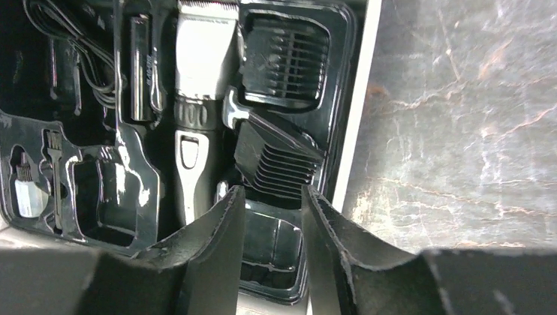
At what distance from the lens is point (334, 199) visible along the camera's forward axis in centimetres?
18.9

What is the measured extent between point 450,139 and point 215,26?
17.2cm

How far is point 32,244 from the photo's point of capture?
0.26 meters

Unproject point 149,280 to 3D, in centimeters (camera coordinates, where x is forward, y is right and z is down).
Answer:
(4.3, -1.7, 1.6)

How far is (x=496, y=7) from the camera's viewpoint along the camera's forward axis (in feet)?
0.64

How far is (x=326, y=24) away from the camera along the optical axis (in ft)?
0.56

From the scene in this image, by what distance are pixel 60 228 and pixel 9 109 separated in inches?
3.87

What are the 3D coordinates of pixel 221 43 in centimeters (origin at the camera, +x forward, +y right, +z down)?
(19.8, -3.5, -7.0)

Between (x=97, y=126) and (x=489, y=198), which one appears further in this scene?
(x=97, y=126)

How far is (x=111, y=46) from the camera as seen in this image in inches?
9.50

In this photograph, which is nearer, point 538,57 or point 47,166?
point 538,57

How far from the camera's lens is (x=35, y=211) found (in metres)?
0.26

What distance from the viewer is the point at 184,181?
220 millimetres

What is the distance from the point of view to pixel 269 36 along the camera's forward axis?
0.608ft

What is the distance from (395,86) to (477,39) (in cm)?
5.6

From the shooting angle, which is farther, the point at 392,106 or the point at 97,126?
the point at 97,126

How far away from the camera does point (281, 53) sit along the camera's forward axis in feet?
0.61

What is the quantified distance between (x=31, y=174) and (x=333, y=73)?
238 mm

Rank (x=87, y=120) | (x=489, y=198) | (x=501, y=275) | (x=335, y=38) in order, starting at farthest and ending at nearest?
(x=87, y=120), (x=489, y=198), (x=335, y=38), (x=501, y=275)

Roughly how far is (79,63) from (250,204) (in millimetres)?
163

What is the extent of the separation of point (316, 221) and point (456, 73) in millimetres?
169

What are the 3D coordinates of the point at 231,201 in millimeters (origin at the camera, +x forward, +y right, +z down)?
(117, -17, 16)

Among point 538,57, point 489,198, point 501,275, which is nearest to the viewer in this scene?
point 501,275
